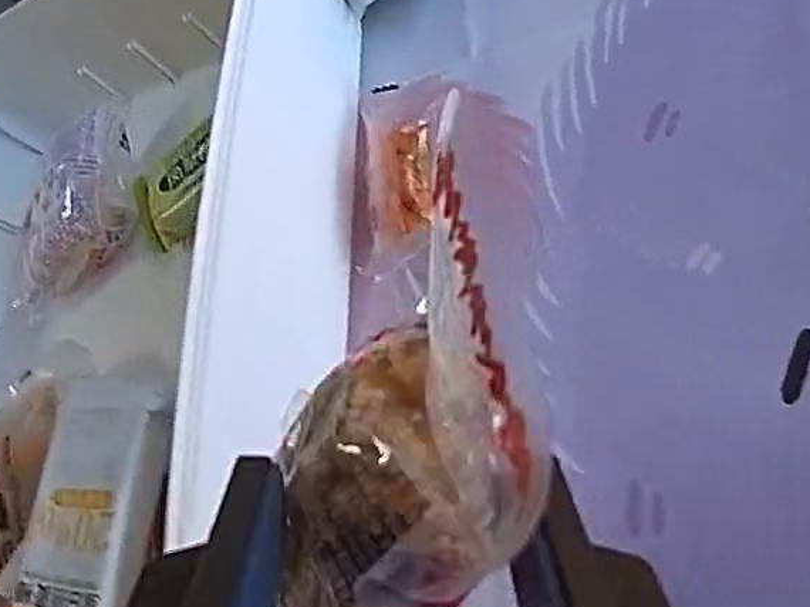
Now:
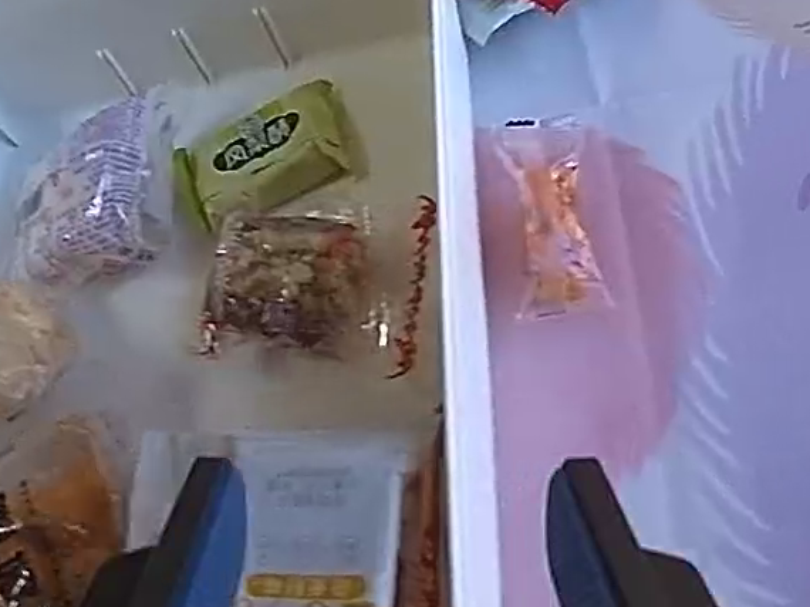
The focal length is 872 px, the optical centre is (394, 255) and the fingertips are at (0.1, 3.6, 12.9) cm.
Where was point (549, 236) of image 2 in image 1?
[396, 194]
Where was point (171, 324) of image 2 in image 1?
[144, 299]
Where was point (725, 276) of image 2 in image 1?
[566, 218]
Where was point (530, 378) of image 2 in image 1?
[379, 331]
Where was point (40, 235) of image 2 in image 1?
[36, 236]
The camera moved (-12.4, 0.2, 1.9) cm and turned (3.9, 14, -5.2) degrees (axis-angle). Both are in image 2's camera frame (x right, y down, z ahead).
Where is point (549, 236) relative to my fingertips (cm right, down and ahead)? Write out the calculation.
In image 1: (396, 194)
Lens distortion: small
Without the rotation = (396, 194) rotated by (-3.9, -14, 5.2) degrees = (182, 243)
Disparity in x = 182 - 549 = -367 px
Pixels from centre = 182 - 394 = -212 px
Depth = (focal length × move right - pixels from centre × move ahead) / disparity = (872 × (-12.4) - (-212) × 1.9) / (-367) = (-10812.8 - (-402.8)) / (-367) = -10410 / (-367) = 28.4 cm
Right of the camera = (x - centre x) × depth / focal length = (549 - 394) × 28.4 / 872 = 5.0 cm
Down from the camera = (y - centre y) × depth / focal length = (236 - 255) × 28.4 / 872 = -0.6 cm
From the fingertips = (right, down, depth) - fingertips = (5.0, -0.6, 28.4) - (0.1, 3.6, 12.9) = (4.9, -4.2, 15.5) cm
Between the fingers? no
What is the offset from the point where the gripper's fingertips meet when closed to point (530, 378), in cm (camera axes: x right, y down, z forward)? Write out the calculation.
In image 1: (379, 331)
Lens distortion: small
Without the rotation = (379, 331) rotated by (-3.9, -14, 5.2) degrees = (150, 384)
Disparity in x = 150 - 530 = -380 px
Pixels from centre = 150 - 394 = -244 px
Depth = (focal length × move right - pixels from centre × move ahead) / disparity = (872 × (-12.4) - (-244) × 1.9) / (-380) = (-10812.8 - (-463.6)) / (-380) = -10349.2 / (-380) = 27.2 cm
Right of the camera = (x - centre x) × depth / focal length = (530 - 394) × 27.2 / 872 = 4.2 cm
Down from the camera = (y - centre y) × depth / focal length = (378 - 255) × 27.2 / 872 = 3.8 cm
From the fingertips = (right, down, depth) - fingertips = (4.2, 3.8, 27.2) - (0.1, 3.6, 12.9) = (4.1, 0.2, 14.3) cm
Between the fingers? no
